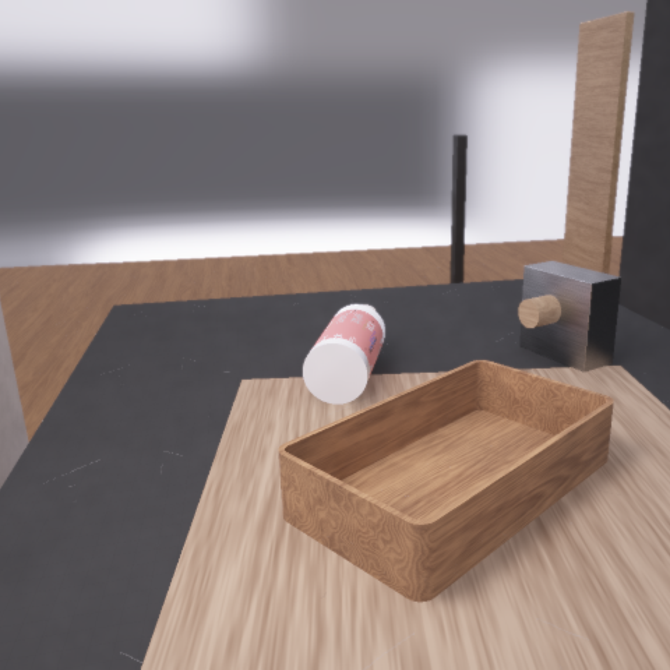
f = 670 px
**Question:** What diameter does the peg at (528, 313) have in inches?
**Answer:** 1.3

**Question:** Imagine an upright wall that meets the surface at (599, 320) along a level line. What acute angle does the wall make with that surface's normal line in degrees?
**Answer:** 90

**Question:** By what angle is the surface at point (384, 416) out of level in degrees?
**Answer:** 90

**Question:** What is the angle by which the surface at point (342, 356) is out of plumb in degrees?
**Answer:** 0

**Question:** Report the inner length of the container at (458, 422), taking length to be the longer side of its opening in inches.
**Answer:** 9.3

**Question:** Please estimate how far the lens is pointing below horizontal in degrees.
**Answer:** 19

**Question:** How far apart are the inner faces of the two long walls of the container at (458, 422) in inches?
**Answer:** 5.2

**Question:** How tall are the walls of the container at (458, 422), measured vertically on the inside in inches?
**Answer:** 2.0

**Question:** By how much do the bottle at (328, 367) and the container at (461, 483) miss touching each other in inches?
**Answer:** 3.4

